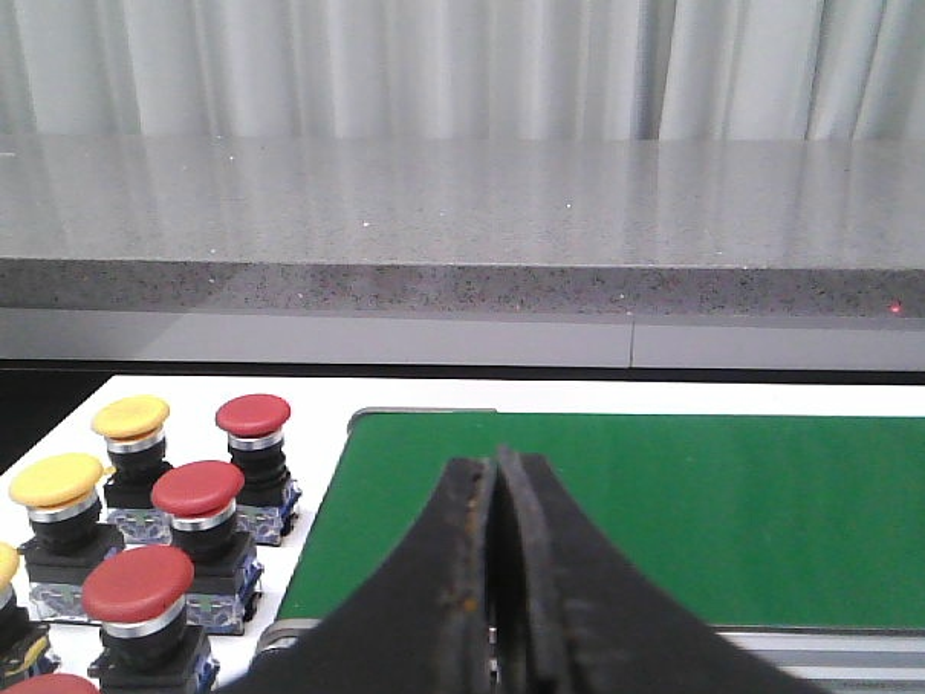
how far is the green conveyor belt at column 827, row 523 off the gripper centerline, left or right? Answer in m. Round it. Right: 0.14 m.
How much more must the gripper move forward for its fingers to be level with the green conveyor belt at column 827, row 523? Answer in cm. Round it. About 17 cm.
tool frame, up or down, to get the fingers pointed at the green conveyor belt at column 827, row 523 Down.
